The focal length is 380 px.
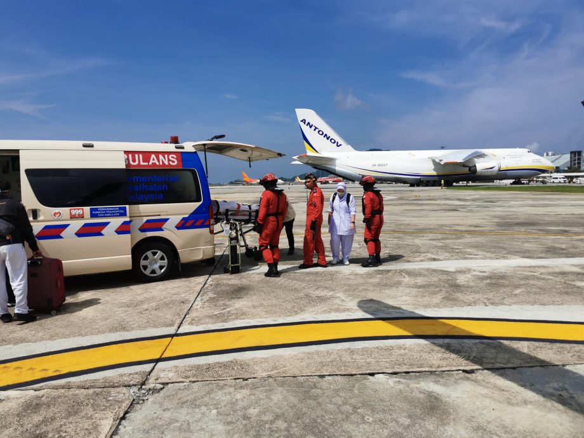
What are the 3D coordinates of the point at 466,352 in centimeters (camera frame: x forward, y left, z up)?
(369, -170, -131)

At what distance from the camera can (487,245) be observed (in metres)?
9.38

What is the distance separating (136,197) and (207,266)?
2240mm

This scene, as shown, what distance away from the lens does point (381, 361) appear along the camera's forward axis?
3.55 meters

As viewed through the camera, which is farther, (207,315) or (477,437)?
(207,315)

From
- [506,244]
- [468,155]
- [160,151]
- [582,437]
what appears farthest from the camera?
[468,155]

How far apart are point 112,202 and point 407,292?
4.89 metres

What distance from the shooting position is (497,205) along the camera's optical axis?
68.7ft

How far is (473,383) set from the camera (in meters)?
3.14

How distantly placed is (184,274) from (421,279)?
4.35m

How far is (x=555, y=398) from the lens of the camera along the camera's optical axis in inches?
113

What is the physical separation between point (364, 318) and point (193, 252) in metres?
3.49

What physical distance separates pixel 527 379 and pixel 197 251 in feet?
17.3

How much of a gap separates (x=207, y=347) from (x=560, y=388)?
3168 mm

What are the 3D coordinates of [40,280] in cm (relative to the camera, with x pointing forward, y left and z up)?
(502, 334, -82)

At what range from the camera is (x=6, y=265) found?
15.7 feet

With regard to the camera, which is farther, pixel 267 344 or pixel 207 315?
pixel 207 315

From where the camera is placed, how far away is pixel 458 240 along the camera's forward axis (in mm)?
10211

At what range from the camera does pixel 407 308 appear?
5020 mm

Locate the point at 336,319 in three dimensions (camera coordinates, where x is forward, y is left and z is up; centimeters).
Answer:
(467, -55, -125)

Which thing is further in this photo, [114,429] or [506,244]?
[506,244]

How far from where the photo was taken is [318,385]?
124 inches

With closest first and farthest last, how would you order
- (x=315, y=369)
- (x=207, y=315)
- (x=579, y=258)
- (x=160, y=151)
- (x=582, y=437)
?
(x=582, y=437) → (x=315, y=369) → (x=207, y=315) → (x=160, y=151) → (x=579, y=258)
